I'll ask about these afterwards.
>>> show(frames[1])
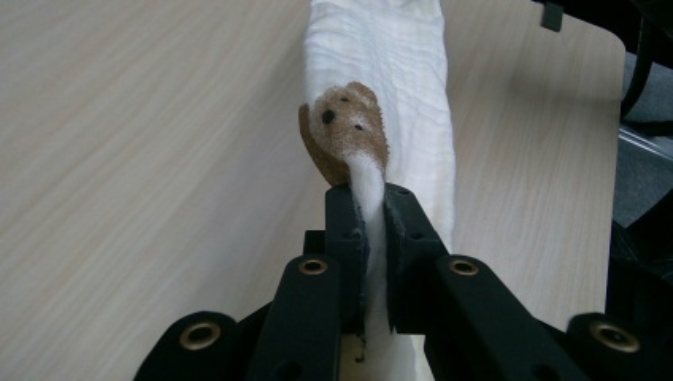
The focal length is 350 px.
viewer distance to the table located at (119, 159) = 9.5 in
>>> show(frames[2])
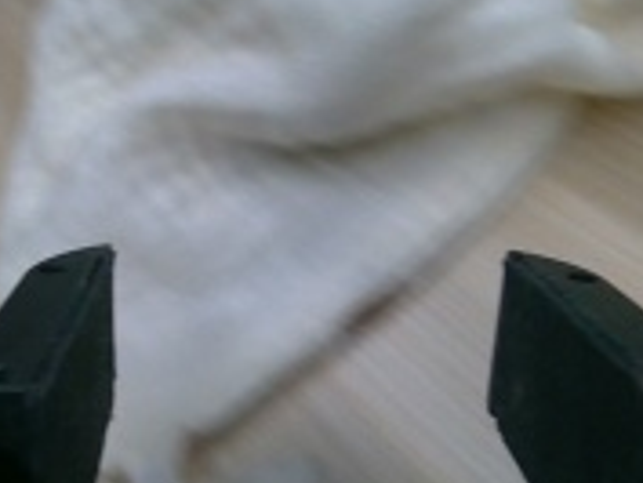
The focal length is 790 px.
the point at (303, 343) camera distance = 5.7 in
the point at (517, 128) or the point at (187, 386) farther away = The point at (517, 128)
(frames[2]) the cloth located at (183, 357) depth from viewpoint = 5.6 in
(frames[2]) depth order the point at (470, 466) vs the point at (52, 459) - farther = The point at (470, 466)
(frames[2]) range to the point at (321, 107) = 6.1 in
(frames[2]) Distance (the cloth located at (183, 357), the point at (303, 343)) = 0.9 in
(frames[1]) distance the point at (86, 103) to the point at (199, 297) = 6.9 in
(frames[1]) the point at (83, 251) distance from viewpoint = 8.3 in
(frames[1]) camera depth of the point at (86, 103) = 10.2 in
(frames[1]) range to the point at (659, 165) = 44.7 in
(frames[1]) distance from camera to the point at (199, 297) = 8.2 in
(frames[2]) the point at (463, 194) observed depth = 6.4 in
